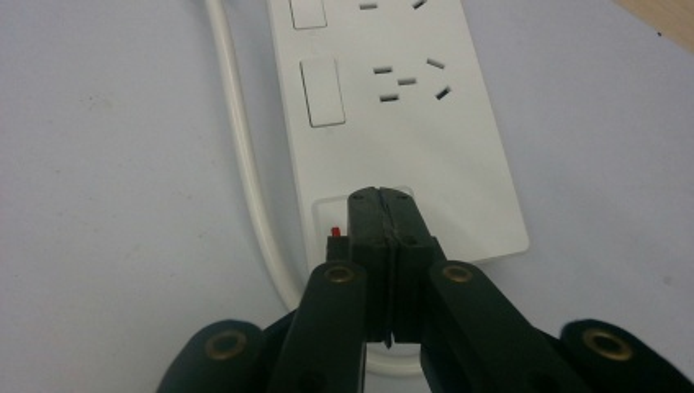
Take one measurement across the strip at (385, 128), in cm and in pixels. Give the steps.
Physical size ≈ 8.4 cm
Opposite edges: (288, 143), (492, 112)
Size in the image = sqrt((492 - 288)^2 + (143 - 112)^2) = 206 px
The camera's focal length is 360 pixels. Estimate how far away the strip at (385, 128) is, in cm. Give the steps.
Depth = focal length * physical size / size in the image = 360 * 8.4 / 206 = 14.7 cm
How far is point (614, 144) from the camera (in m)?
0.178
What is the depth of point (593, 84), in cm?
18.5
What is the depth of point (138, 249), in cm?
14.4
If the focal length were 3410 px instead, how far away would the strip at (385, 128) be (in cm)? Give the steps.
Depth = focal length * physical size / size in the image = 3410 * 8.4 / 206 = 139.0 cm
